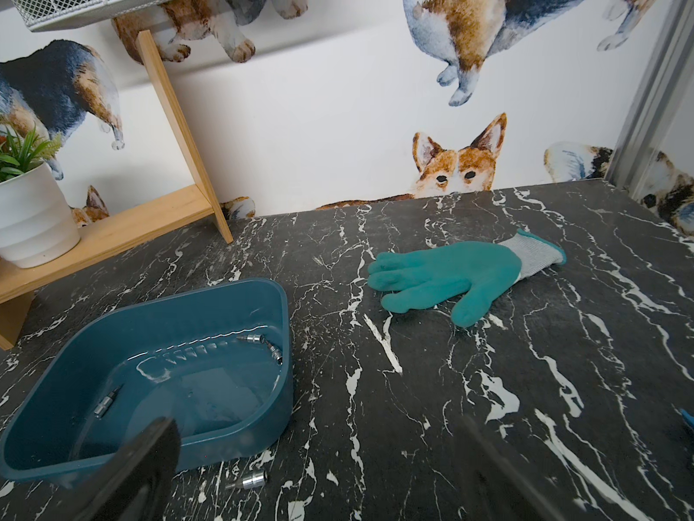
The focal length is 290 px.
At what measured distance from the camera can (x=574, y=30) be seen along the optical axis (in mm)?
447

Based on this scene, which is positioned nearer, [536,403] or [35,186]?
[536,403]

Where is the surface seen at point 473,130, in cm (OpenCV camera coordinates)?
(21.2, -20.5, 52.5)

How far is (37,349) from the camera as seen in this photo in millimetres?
374

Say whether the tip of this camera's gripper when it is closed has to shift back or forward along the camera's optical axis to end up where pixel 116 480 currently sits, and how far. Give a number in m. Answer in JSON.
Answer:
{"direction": "back", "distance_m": 0.032}

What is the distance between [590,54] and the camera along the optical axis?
1.516 feet

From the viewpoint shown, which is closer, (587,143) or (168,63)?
(168,63)

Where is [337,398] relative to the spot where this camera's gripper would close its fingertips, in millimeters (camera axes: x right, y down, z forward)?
(-1, 71, 183)

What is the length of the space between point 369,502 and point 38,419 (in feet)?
0.98

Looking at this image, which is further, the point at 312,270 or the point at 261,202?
the point at 261,202

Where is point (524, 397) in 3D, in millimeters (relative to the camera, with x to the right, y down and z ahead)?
(148, 108, 263)

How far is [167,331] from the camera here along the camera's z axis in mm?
333

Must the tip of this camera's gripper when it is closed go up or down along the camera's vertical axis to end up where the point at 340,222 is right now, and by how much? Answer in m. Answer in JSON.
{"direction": "up", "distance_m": 0.114}

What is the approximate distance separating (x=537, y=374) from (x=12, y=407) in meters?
0.57

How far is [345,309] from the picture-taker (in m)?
0.36

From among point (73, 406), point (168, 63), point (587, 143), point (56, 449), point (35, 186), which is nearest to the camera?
point (56, 449)

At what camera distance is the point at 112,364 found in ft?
1.04

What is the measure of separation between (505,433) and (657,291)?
233 mm

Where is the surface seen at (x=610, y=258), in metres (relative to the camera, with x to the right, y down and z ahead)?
(0.305, -0.001, 0.377)

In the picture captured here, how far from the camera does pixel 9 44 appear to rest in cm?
46.5

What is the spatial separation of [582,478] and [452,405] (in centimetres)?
8.7

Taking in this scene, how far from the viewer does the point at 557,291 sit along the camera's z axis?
0.35 meters

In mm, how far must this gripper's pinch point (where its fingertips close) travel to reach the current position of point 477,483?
50

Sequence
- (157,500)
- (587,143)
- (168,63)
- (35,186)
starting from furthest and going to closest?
(587,143), (168,63), (35,186), (157,500)

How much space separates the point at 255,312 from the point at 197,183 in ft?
1.16

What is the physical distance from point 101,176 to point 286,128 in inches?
17.63

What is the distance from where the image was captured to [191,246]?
53.1 cm
